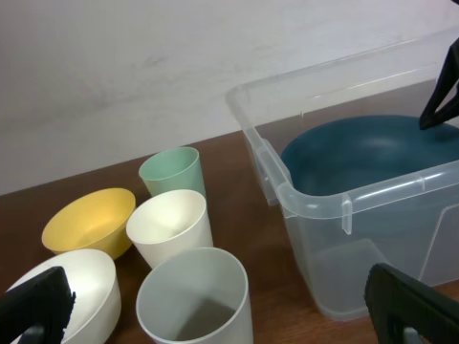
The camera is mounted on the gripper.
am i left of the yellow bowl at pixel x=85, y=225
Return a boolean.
False
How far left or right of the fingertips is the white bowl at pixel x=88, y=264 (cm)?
14.1 cm to the left
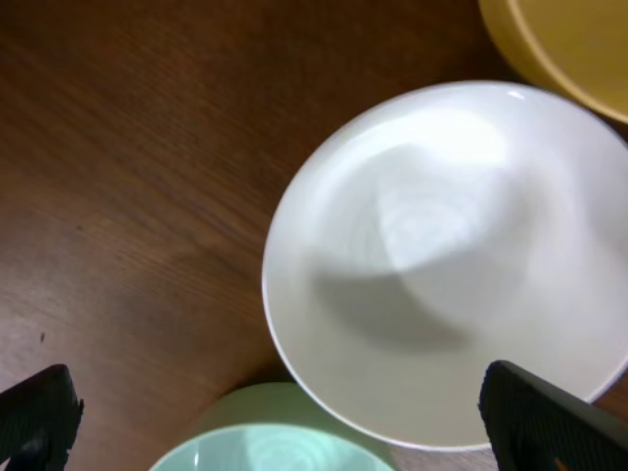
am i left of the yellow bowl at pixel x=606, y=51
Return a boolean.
True
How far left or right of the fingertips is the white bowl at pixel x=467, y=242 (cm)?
7.5 cm to the right
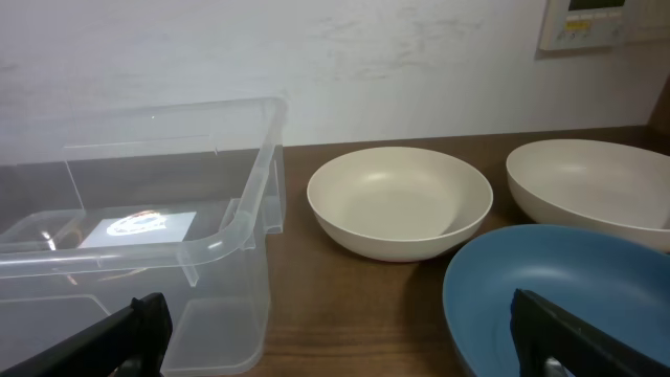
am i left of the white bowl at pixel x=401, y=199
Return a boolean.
True
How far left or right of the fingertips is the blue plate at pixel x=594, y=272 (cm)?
22.2 cm to the right
